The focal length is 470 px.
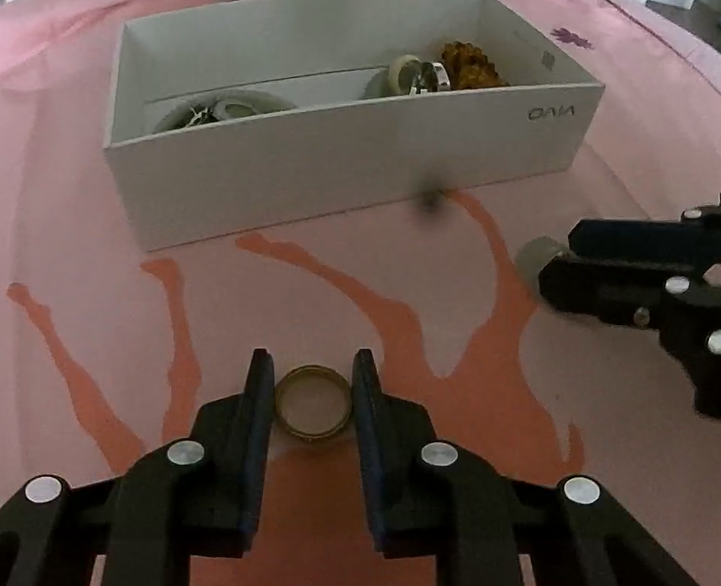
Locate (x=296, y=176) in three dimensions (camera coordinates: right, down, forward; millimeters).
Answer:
(-20, -36, 141)

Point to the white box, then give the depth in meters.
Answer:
[349, 183], 0.153 meters

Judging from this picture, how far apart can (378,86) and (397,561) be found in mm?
188

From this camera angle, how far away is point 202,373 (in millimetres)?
129

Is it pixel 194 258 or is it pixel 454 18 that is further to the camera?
pixel 454 18

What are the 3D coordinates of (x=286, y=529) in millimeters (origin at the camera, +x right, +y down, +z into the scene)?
(-17, 61, 108)

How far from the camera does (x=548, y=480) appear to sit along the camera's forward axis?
0.121 metres

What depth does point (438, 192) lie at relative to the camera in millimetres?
174

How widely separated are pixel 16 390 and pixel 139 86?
136 mm

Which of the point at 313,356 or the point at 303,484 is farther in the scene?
the point at 313,356

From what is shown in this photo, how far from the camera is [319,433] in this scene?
0.401 feet

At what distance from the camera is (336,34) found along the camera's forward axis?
0.198 m

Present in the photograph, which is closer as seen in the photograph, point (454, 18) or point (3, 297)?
point (3, 297)

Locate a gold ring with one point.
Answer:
[311, 405]

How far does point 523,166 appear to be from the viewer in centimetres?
18.3

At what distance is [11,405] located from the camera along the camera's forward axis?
0.112 m

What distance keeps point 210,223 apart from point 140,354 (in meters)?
0.048

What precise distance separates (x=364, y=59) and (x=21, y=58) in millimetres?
204

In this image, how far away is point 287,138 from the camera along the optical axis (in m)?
0.127
